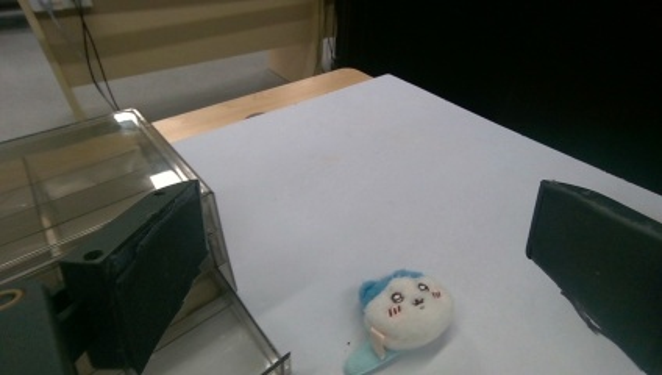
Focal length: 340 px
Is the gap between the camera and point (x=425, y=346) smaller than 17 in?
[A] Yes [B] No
A
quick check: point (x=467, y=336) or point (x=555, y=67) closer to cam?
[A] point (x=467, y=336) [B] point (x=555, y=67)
A
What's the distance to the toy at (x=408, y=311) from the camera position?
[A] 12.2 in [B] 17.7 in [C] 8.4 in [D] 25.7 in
C
